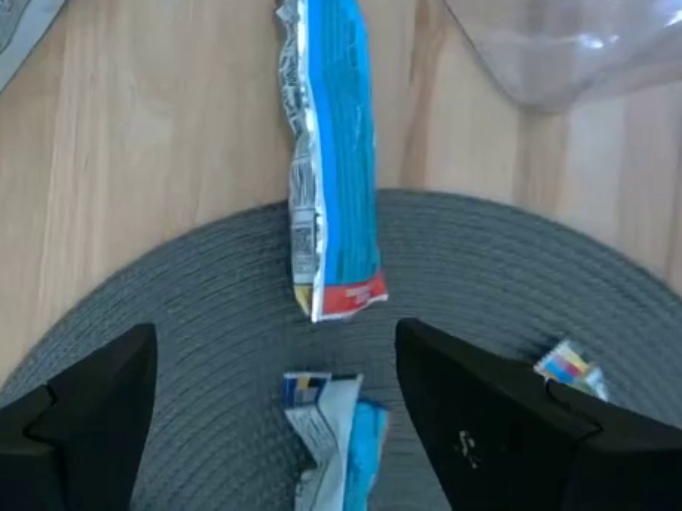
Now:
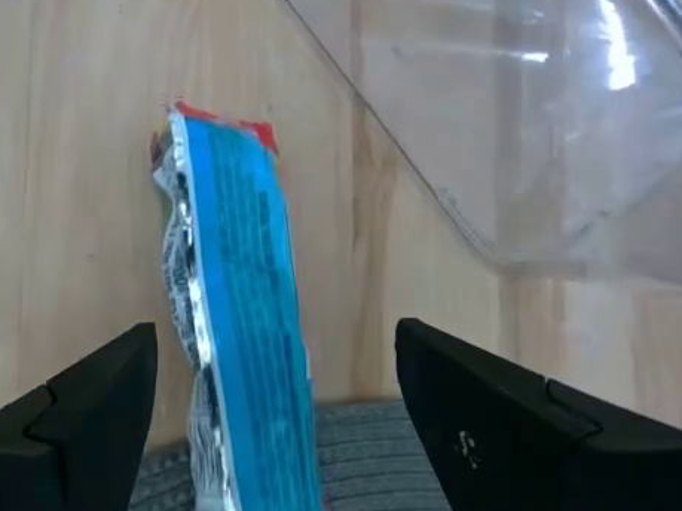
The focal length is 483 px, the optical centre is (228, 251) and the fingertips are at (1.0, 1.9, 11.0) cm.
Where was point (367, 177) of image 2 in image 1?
[424, 37]
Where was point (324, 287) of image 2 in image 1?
[387, 107]
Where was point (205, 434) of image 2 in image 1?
[304, 168]
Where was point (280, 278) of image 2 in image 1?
[360, 77]
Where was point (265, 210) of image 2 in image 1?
[352, 33]
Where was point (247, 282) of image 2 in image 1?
[338, 77]
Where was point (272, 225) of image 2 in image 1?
[357, 43]
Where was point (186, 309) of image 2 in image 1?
[294, 97]
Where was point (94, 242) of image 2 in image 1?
[230, 58]
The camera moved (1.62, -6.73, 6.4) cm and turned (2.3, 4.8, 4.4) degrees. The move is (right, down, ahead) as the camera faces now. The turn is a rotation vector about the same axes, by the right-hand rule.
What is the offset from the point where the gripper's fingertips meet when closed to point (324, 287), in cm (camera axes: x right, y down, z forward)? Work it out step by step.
Same point in image 1: (387, 107)
Lens distortion: small
With the camera's turn undone = (387, 107) rotated by (-2.3, -4.8, -4.4) degrees = (331, 121)
Disparity in y = 121 - 287 = -166 px
Pixels from centre = 121 - 251 = -130 px
Depth = (focal length * move down - pixels from centre * move ahead) / disparity = (483 * (-6.73) - (-130) * 6.4) / (-166) = (-3250.59 - (-832)) / (-166) = -2418.59 / (-166) = 14.6 cm
Right of the camera = (x - centre x) * depth / focal length = (324 - 228) * 14.6 / 483 = 2.9 cm
Down from the camera = (y - centre y) * depth / focal length = (287 - 251) * 14.6 / 483 = 1.1 cm
Offset = (right, down, depth) - fingertips = (2.9, 1.1, 14.6) - (1.0, 1.9, 11.0) = (1.9, -0.8, 3.6) cm
Would the fingertips close on that exact spot? no
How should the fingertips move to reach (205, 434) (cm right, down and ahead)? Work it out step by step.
Same point in image 1: (304, 168)
Lens distortion: small
With the camera's turn undone = (304, 168) rotated by (-2.3, -4.8, -4.4) degrees = (257, 185)
Disparity in y = 185 - 434 = -249 px
Pixels from centre = 185 - 251 = -66 px
Depth = (focal length * move down - pixels from centre * move ahead) / disparity = (483 * (-6.73) - (-66) * 6.4) / (-249) = (-3250.59 - (-422.4)) / (-249) = -2828.19 / (-249) = 11.4 cm
Right of the camera = (x - centre x) * depth / focal length = (205 - 228) * 11.4 / 483 = -0.5 cm
Down from the camera = (y - centre y) * depth / focal length = (434 - 251) * 11.4 / 483 = 4.3 cm
Offset = (right, down, depth) - fingertips = (-0.5, 4.3, 11.4) - (1.0, 1.9, 11.0) = (-1.5, 2.4, 0.4) cm
Would the fingertips close on that exact spot? no
